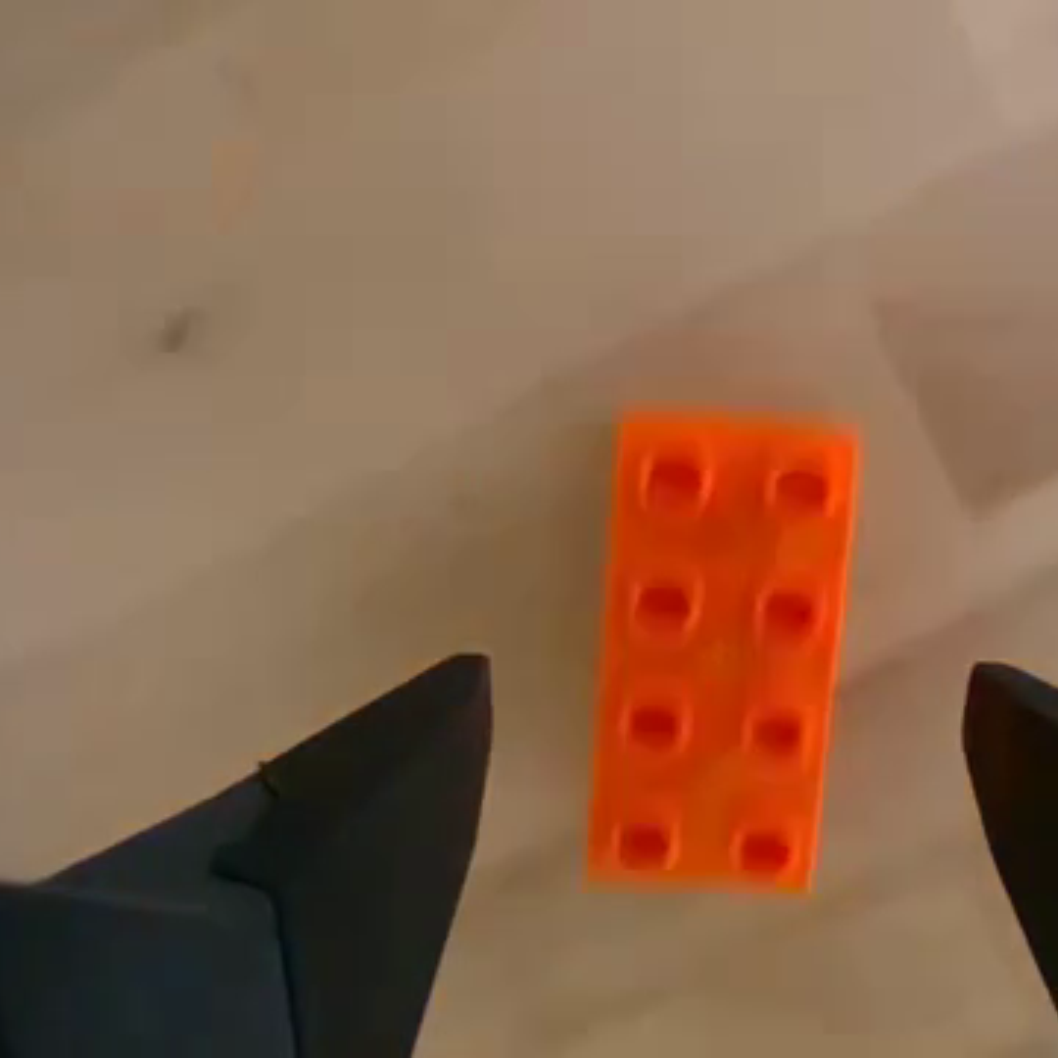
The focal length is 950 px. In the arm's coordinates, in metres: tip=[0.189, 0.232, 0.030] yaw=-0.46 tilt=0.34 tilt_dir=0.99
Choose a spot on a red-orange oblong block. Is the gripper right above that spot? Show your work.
Red-orange oblong block: pixel (721, 648)
Going straight down, the gripper lands at: (710, 673)
Gap right in the picture ≈ 0.002 m
Gap up in the picture ≈ 0.003 m
Picture right, in the arm's axes = (cos(yaw), sin(yaw)) = (cos(-0.46), sin(-0.46)) = (0.896, -0.444)
Picture up, in the arm's axes = (-sin(yaw), cos(yaw)) = (0.444, 0.896)
Move = gap right × picture right + gap up × picture up = 0.002 × (0.896, -0.444) + 0.003 × (0.444, 0.896) = (0.003, 0.002) m
Goal = tip + move = (0.189, 0.232) + (0.003, 0.002) = (0.192, 0.234) m
Distance to move = √(0.003² + 0.002²) = 0.004 m
Lined up (within 0.02 m)? 0.004 < 0.02, so yes
